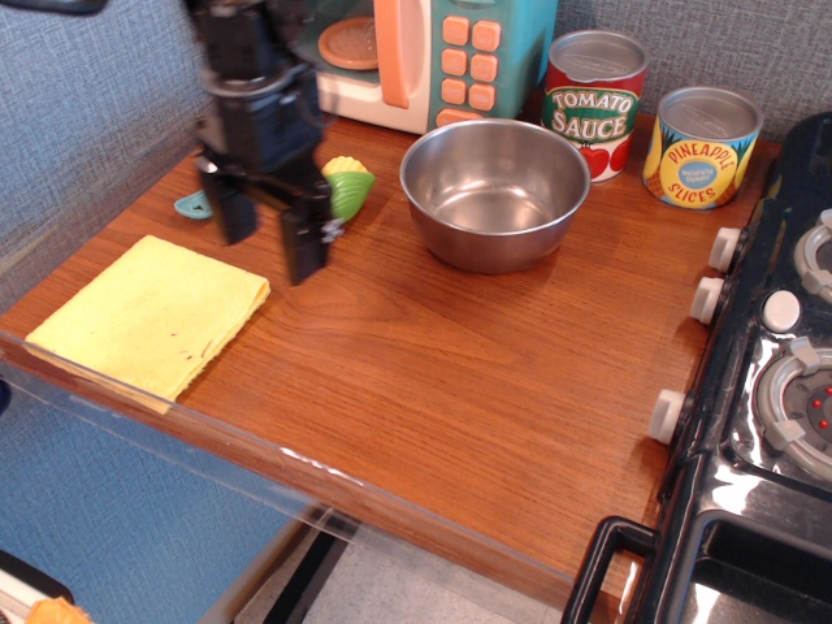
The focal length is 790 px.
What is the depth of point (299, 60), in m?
0.39
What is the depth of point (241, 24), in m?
0.35
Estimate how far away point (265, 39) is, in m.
0.37
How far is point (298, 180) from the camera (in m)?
0.39
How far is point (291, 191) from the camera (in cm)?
41.7
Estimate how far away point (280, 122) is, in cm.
39.4
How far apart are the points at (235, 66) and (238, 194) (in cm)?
9.9
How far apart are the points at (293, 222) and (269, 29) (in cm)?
9.2
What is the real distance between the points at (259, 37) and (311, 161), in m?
0.07
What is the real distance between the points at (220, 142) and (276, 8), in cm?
9.1
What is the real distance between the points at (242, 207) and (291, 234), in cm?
6.6
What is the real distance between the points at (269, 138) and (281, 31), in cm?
5.3
